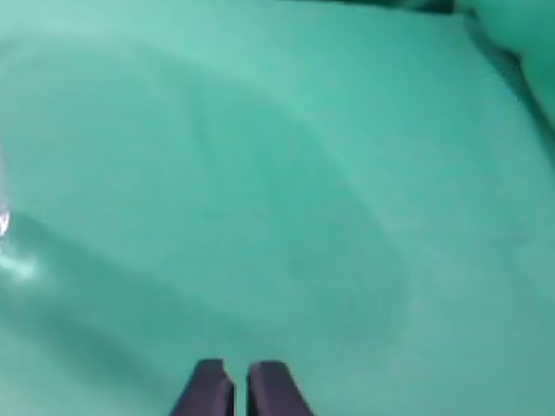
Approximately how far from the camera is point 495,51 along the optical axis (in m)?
0.609

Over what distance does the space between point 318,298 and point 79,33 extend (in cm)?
33.8

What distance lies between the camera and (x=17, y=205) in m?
0.385

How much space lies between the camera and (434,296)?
0.358m

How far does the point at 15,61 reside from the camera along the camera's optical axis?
0.521 meters

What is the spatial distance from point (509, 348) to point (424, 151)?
0.547 ft

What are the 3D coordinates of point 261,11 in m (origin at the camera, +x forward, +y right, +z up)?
(0.640, -0.014, 0.174)

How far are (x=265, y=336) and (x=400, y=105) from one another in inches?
9.82

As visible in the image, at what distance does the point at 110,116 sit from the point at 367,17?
0.935 ft

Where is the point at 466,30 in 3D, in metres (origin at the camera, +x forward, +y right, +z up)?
(0.645, 0.165, 0.156)

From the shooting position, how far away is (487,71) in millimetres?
576

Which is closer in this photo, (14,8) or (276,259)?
(276,259)

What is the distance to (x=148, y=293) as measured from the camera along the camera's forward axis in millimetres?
340

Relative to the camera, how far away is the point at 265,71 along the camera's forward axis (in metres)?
0.542

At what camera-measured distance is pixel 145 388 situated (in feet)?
0.970

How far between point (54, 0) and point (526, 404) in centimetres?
50.3

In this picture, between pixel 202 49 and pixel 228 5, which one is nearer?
pixel 202 49

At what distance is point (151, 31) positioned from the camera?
1.919ft

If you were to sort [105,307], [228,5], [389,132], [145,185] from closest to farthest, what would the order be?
[105,307], [145,185], [389,132], [228,5]

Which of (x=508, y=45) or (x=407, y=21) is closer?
(x=508, y=45)

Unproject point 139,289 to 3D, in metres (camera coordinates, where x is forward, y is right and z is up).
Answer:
(0.341, -0.065, -0.039)

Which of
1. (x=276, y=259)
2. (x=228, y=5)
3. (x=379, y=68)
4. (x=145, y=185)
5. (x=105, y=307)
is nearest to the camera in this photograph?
(x=105, y=307)

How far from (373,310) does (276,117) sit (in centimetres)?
18.4
